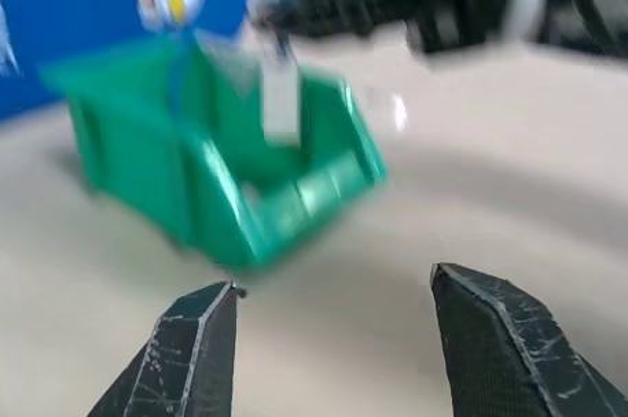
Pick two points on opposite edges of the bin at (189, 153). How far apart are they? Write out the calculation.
Physical size ≈ 15.8 cm
Edge pixels: (101, 191), (348, 86)
Size in pixels = √((348 − 101)² + (191 − 86)²) = 268 px
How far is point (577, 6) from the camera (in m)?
0.21
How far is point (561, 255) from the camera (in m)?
0.30
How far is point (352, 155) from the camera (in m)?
0.30
